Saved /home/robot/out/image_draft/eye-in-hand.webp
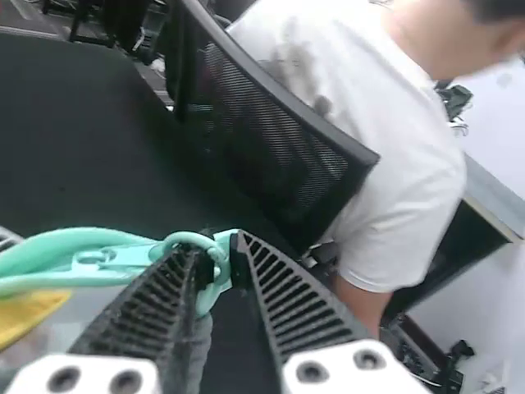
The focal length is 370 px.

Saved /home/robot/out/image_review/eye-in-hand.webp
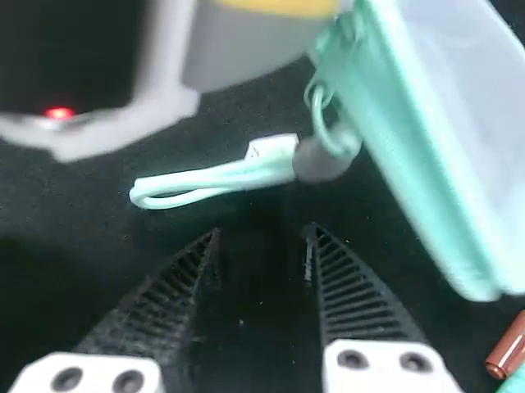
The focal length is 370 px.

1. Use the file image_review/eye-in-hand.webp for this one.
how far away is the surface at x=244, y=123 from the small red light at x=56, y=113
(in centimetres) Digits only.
10.3
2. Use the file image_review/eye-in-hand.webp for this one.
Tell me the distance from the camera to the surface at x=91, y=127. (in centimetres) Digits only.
20.5
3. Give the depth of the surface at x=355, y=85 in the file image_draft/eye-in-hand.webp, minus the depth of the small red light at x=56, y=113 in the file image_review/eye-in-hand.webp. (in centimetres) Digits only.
24.6
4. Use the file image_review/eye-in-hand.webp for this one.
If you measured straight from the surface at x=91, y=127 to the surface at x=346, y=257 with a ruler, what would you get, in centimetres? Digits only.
15.8
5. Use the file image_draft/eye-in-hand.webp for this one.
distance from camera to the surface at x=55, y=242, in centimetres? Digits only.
13.4
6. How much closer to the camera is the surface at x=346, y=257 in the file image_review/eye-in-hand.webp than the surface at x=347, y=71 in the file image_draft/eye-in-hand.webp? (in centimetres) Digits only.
33.5
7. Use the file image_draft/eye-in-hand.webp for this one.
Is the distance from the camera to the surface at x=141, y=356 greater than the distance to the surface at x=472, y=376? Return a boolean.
false
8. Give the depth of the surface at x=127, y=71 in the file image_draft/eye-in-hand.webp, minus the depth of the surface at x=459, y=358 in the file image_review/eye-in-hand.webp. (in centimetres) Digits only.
51.8
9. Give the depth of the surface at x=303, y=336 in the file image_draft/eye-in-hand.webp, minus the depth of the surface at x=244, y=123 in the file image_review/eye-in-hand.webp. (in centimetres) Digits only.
-13.5
